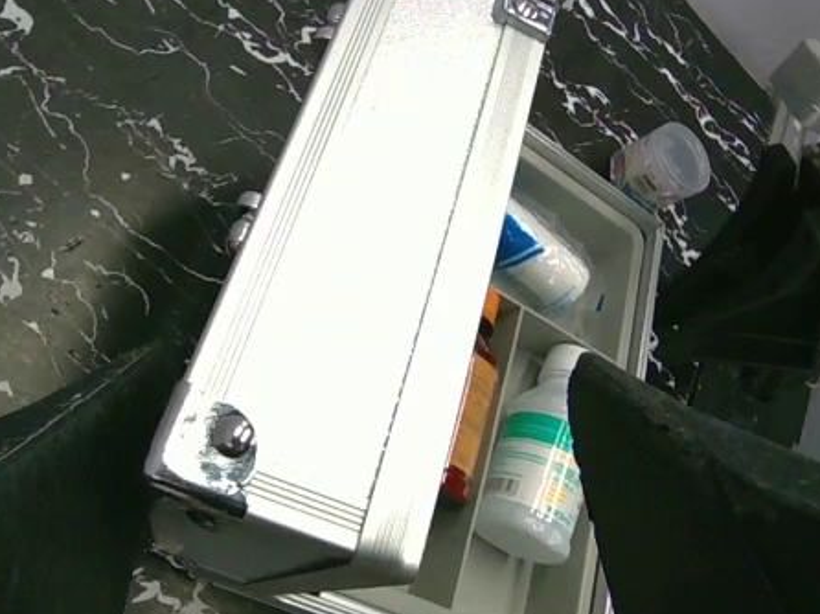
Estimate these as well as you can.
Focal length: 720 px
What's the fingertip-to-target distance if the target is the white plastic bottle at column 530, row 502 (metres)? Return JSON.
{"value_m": 0.179}

